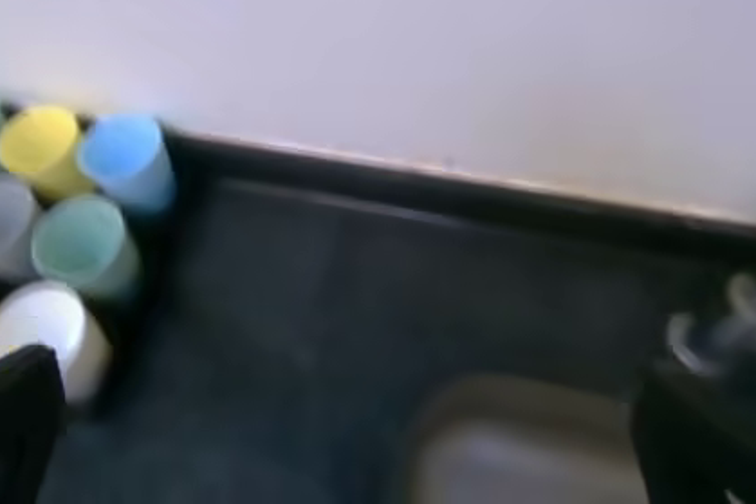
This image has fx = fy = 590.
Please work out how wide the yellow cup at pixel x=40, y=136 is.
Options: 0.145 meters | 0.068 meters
0.068 meters
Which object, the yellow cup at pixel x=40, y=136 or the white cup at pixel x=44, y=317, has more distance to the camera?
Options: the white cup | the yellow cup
the yellow cup
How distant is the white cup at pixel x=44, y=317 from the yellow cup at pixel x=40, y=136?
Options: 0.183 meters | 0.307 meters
0.183 meters
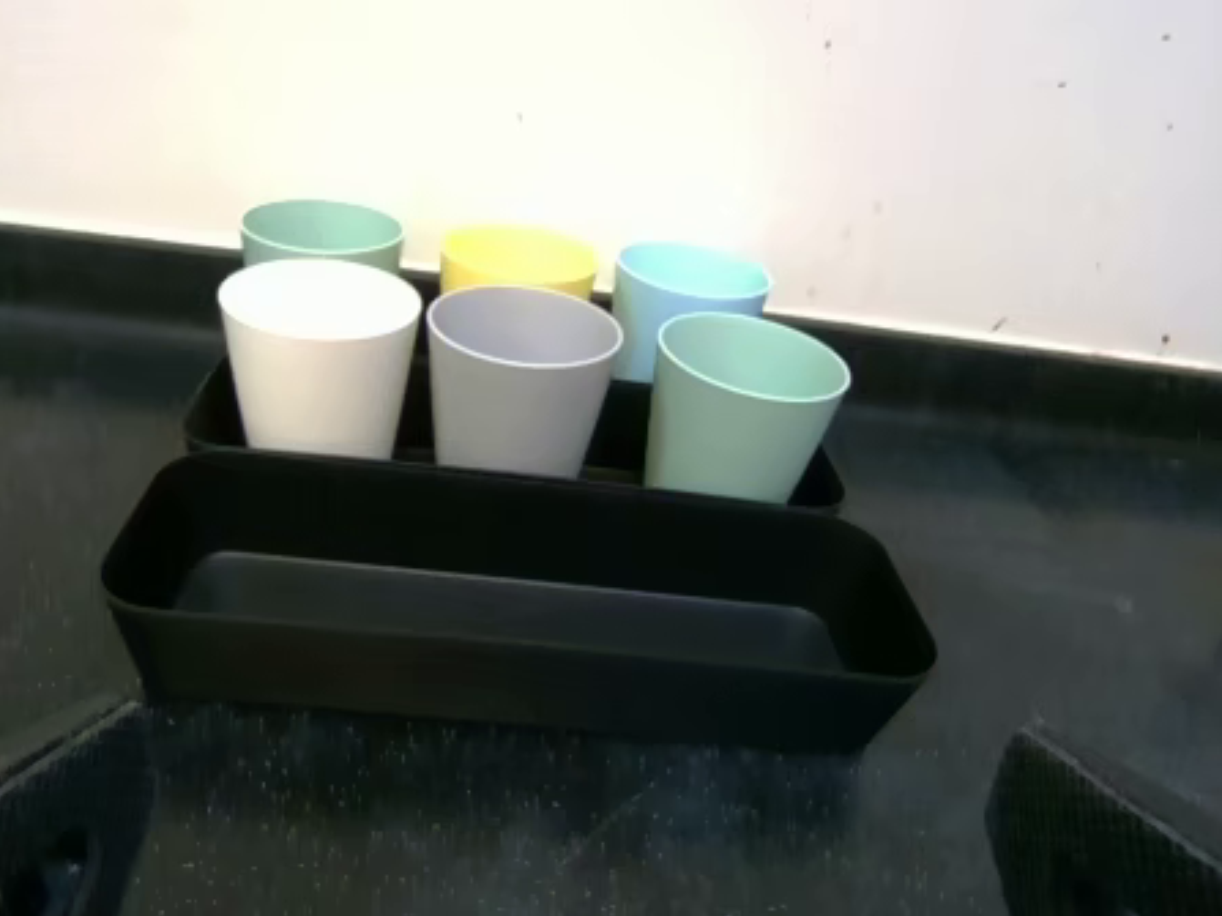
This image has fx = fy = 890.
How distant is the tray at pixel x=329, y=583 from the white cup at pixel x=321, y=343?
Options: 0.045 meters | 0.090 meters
0.090 meters
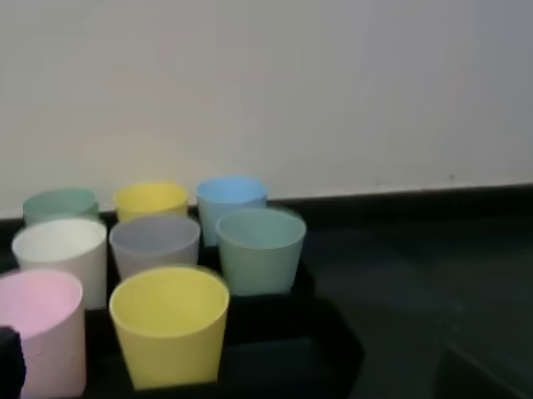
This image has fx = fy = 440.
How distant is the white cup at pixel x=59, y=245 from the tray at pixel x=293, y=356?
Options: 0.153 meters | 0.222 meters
0.222 meters
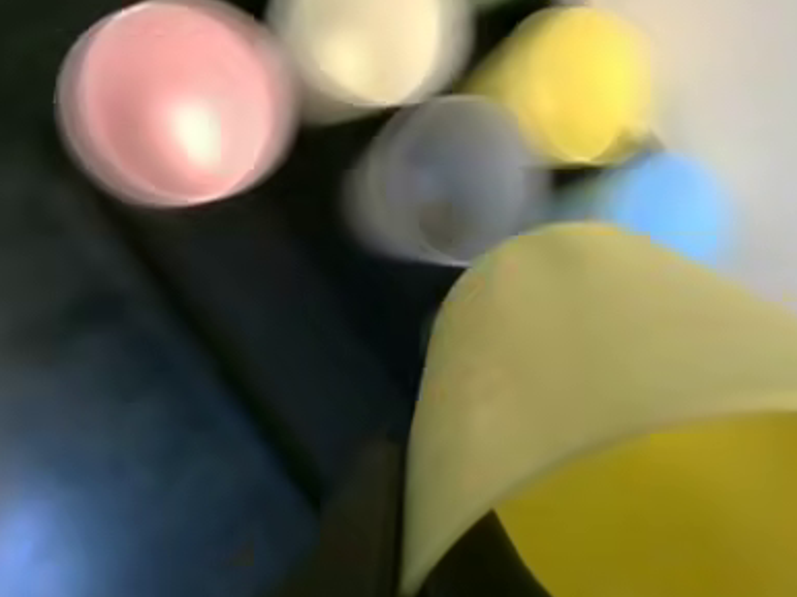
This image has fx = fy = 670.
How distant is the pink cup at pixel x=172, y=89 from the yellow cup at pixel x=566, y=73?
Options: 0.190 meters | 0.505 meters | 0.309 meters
0.190 meters
